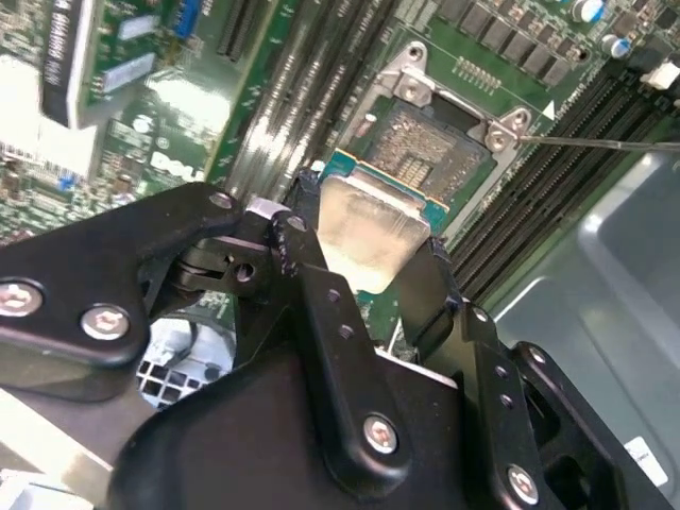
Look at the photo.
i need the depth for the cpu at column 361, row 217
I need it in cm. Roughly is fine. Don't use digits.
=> Fourteen centimetres.
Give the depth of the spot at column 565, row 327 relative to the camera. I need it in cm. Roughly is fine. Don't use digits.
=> Twenty centimetres.
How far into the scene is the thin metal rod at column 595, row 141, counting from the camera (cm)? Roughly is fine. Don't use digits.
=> Eighteen centimetres.
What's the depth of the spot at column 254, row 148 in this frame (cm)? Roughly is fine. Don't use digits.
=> Nineteen centimetres.
